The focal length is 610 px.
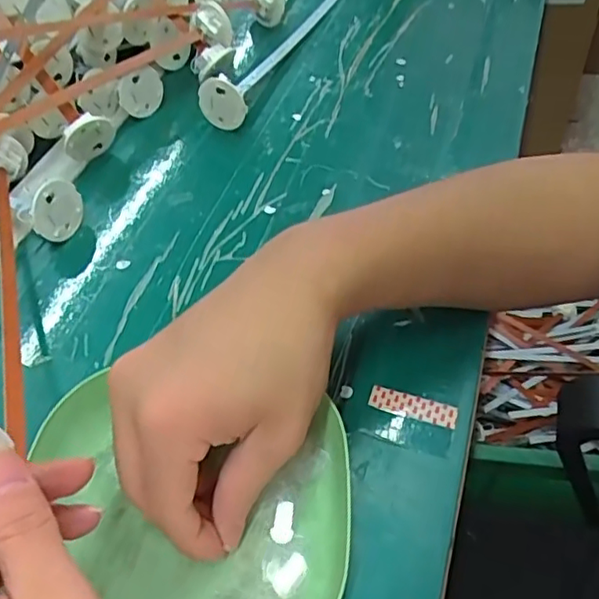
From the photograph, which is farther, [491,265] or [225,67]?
[225,67]

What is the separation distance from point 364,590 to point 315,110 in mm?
342

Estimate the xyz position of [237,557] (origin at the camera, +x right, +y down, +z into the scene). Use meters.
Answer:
(-0.027, 0.113, 0.267)

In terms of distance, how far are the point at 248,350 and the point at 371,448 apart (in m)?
0.103

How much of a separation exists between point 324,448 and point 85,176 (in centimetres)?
27.3

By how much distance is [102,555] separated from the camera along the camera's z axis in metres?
0.271

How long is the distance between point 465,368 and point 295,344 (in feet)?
0.426

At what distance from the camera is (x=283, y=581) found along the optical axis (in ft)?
0.845

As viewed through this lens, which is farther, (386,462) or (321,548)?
(386,462)

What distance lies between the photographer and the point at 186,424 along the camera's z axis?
0.743 ft

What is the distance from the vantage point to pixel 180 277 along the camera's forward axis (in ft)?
1.235

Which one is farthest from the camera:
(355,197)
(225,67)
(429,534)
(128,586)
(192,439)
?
(225,67)

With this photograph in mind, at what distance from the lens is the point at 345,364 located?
0.329m

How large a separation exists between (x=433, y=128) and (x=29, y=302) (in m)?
0.305

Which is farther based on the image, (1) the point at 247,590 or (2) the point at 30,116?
(2) the point at 30,116

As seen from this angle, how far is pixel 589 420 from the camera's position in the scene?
47.1cm

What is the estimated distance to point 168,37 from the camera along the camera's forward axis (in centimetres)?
49.3

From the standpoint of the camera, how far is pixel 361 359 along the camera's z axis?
12.96 inches

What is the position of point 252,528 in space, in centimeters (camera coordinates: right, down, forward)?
(-2.1, 10.2, 27.4)

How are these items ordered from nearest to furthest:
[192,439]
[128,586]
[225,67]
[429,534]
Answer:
[192,439]
[128,586]
[429,534]
[225,67]

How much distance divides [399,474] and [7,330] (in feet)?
0.692

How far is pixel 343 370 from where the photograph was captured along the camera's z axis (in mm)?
327

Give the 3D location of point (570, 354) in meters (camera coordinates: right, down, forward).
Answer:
(0.386, 0.079, 0.872)
